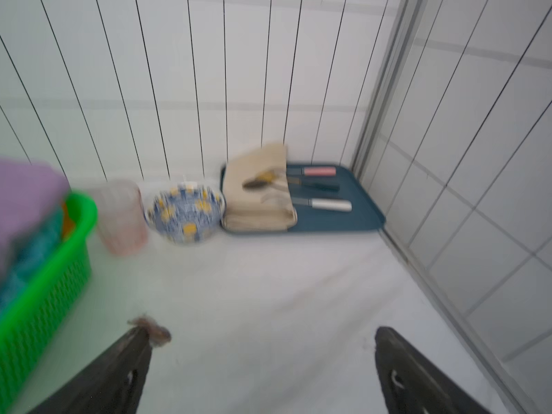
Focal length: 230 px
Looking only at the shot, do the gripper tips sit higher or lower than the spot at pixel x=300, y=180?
lower
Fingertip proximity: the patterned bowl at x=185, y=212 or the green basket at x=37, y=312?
green basket
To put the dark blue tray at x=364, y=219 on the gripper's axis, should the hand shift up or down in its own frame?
down
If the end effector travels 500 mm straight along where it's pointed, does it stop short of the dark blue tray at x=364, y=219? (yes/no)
no
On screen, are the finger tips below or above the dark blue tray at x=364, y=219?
below
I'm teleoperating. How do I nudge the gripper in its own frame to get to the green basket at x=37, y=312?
218 mm to the left, then 94 mm down, then 91 mm forward
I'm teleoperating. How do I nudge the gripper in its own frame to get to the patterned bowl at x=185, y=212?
140 mm to the left, then 97 mm down, then 290 mm forward
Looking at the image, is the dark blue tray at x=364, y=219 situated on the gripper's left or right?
right
